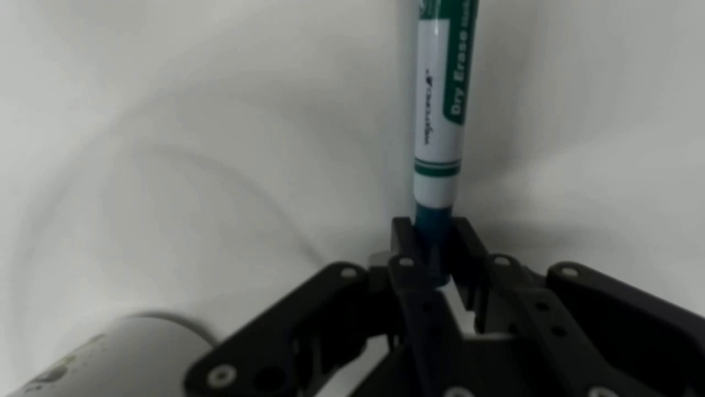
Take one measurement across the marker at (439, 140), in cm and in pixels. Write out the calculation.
True size ~ 1.5 cm
Endpoints: (415, 139), (462, 142)
Size in pixels = sqrt((462 - 415)**2 + (142 - 139)**2) = 47 px
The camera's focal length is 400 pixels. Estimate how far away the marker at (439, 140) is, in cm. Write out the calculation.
Distance from the camera = focal length * true size / size in pixels = 400 * 1.5 / 47 = 12.8 cm
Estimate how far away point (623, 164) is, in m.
0.159
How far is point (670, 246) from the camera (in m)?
0.168
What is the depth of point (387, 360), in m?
0.090
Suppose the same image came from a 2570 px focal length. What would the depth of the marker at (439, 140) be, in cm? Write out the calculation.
Distance from the camera = focal length * true size / size in pixels = 2570 * 1.5 / 47 = 82.0 cm
